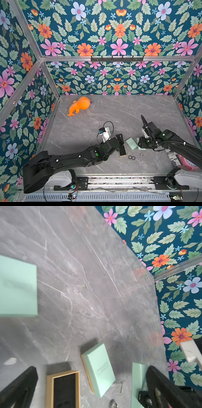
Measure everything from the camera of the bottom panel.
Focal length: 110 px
Q1. Tell me the sideways distance I'd have to cover to line up with the tray at pixel <63, 389>.
A1. 1.9 inches left

Q2. How far to go forward till I'm level with the tray at pixel <63, 389>?
A2. about 1.7 inches

